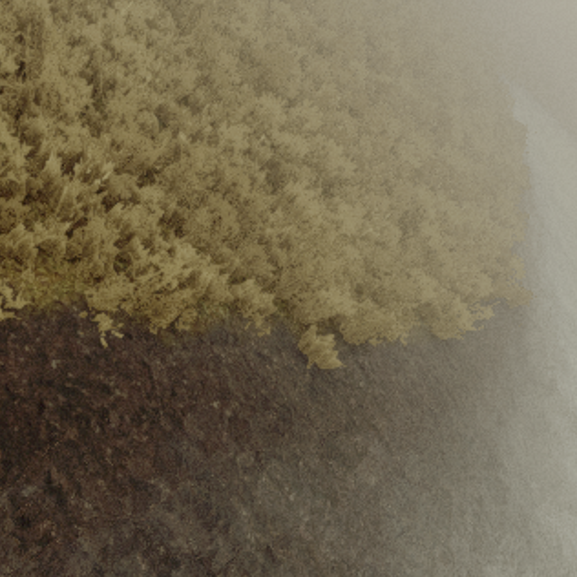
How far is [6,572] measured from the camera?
3.46 meters

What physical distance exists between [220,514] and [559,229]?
22044 mm

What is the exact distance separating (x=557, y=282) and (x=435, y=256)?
9156 millimetres

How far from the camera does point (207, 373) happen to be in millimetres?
5986

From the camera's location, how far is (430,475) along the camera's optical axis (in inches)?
316

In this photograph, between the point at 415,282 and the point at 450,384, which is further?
the point at 415,282

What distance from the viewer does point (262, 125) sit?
9.56 meters

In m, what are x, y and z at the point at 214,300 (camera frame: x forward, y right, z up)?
(6.47, -0.84, -0.16)

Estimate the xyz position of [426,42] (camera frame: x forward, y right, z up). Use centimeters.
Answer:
(2141, 417, 762)

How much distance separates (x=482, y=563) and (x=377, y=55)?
12.6 metres

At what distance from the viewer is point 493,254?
13.7m

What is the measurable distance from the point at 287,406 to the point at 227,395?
0.91 meters

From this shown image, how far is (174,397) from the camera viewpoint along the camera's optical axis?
215 inches

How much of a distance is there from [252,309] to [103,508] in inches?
124

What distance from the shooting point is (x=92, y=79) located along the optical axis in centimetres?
735

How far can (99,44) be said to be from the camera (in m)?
7.41

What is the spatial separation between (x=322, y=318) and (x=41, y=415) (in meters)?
4.43

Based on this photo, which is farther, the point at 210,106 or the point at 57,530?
the point at 210,106

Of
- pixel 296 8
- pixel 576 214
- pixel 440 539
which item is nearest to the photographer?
pixel 440 539

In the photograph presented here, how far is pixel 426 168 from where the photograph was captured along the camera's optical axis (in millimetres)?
13952

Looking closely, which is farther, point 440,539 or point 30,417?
point 440,539

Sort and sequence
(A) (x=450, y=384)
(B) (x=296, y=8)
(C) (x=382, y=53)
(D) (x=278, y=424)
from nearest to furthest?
(D) (x=278, y=424)
(A) (x=450, y=384)
(B) (x=296, y=8)
(C) (x=382, y=53)

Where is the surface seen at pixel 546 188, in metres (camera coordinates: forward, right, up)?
(26.74, 10.17, 3.68)
